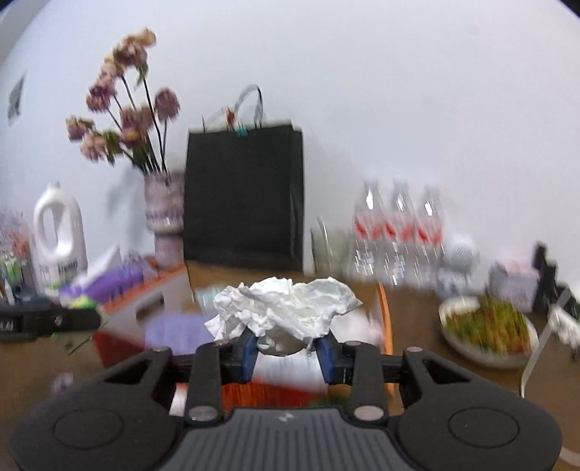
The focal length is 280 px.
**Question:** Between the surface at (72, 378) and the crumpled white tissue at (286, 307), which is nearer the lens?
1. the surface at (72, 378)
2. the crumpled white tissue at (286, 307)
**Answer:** 2

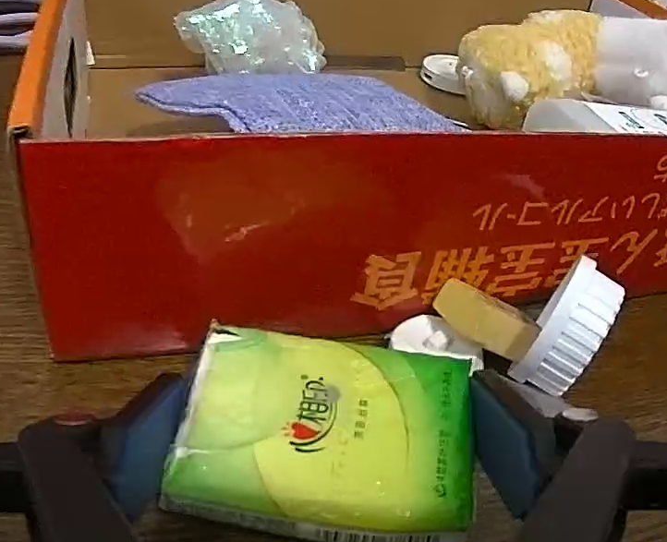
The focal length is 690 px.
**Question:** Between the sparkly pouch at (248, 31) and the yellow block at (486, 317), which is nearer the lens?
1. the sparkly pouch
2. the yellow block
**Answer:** 2

